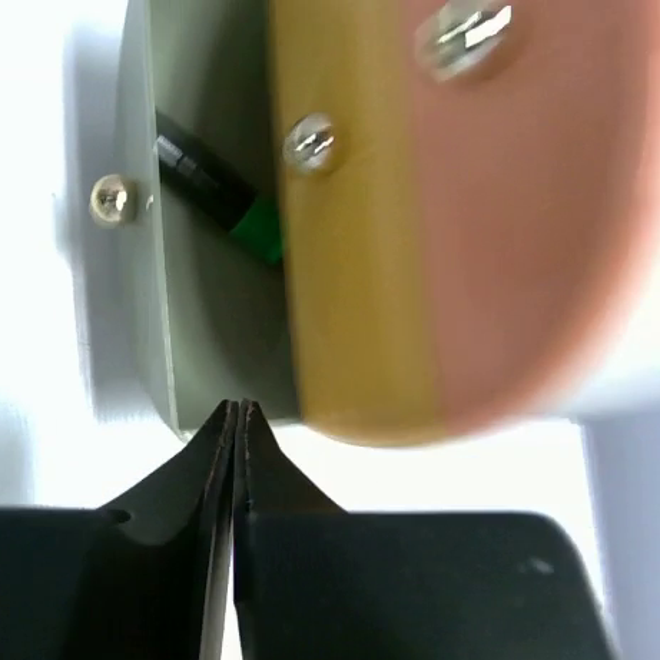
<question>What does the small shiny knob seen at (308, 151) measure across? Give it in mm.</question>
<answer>20 millimetres</answer>
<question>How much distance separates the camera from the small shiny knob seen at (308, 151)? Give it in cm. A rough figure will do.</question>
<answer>21 centimetres</answer>
